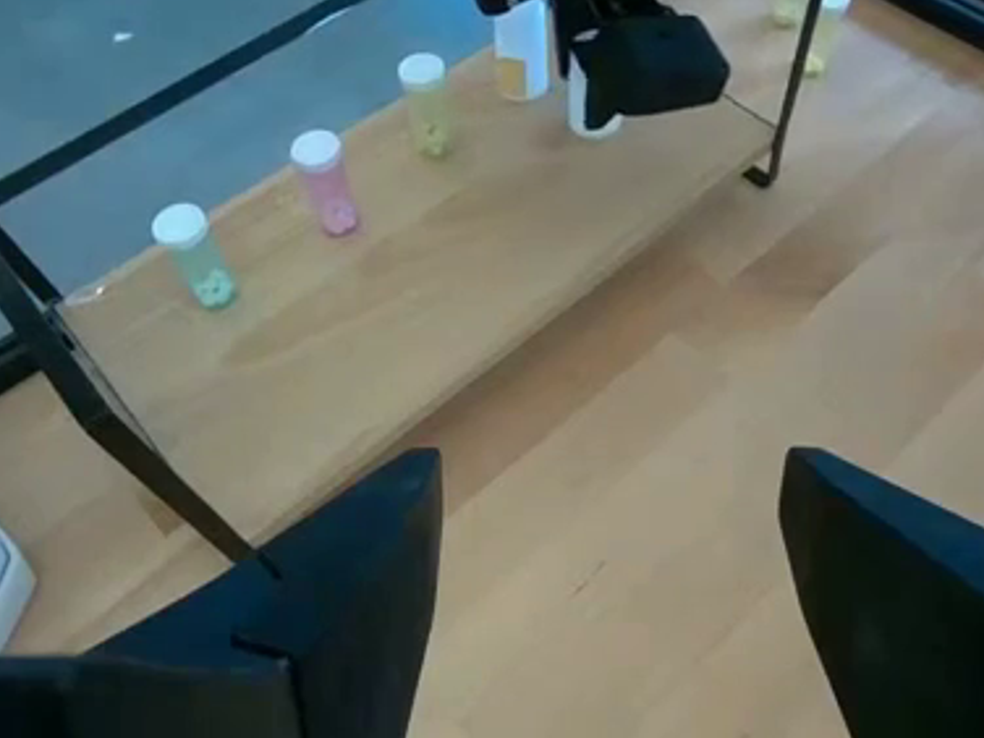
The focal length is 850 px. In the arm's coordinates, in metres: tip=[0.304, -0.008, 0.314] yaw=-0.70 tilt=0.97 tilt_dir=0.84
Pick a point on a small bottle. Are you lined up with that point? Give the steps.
Small bottle: pixel (176, 223)
Going straight down, the gripper lands: below the image
Error right in the image ≈ -0.184 m
Error up in the image ≈ 0.253 m
Image right, in the arm's axes = (cos(yaw), sin(yaw)) = (cos(-0.70), sin(-0.70)) = (0.765, -0.644)
Image up, in the arm's axes = (-sin(yaw), cos(yaw)) = (0.644, 0.765)
Move = error right × image right + error up × image up = -0.184 × (0.765, -0.644) + 0.253 × (0.644, 0.765) = (0.022, 0.312) m
New position = tip + move = (0.304, -0.008) + (0.022, 0.312) = (0.326, 0.304) m
Distance to move = √(0.022² + 0.312²) = 0.313 m
Lined up (within 0.02 m)? 0.313 ≥ 0.02, so no
